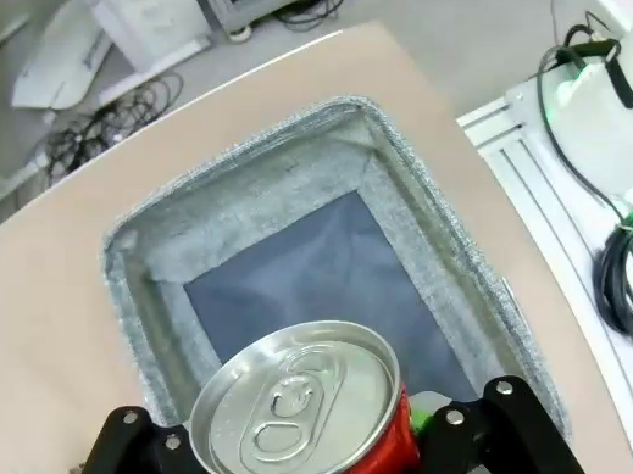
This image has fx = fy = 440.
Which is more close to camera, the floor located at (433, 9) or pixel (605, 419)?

pixel (605, 419)

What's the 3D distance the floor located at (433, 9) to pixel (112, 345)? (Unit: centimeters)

approx. 148.1 centimeters

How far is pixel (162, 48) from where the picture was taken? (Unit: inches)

approx. 54.9 inches

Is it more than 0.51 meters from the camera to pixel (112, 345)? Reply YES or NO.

NO

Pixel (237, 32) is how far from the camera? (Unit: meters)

approx. 1.412 meters

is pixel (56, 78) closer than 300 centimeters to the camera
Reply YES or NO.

YES

